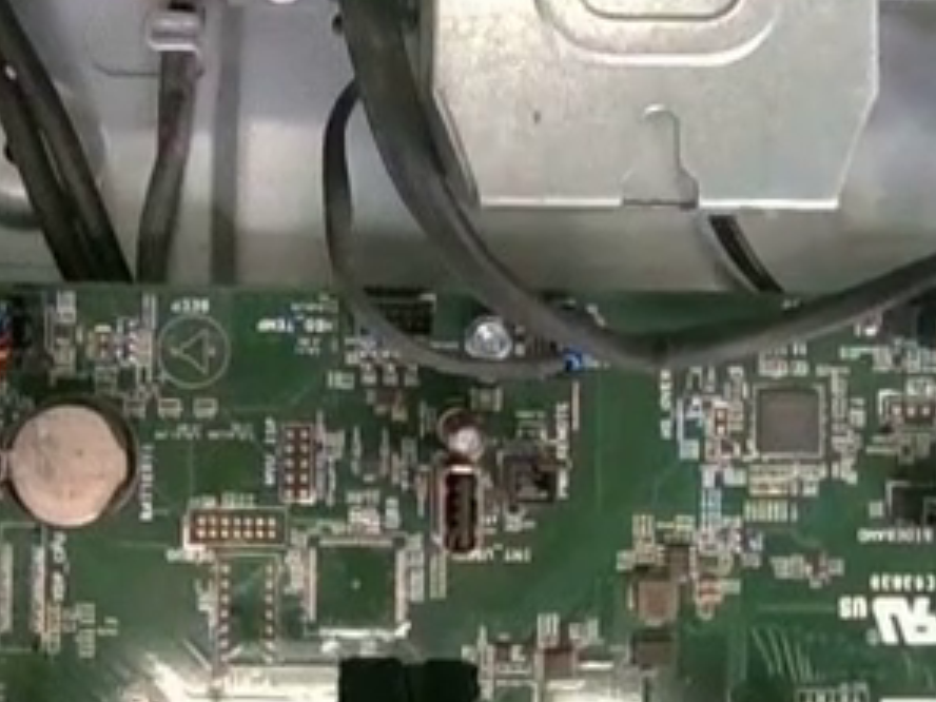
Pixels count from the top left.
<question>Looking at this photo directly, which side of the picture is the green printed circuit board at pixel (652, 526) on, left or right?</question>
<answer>right</answer>
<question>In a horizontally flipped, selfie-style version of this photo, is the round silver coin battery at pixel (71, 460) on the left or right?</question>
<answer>right</answer>
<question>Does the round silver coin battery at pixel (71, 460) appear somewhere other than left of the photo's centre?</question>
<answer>no</answer>
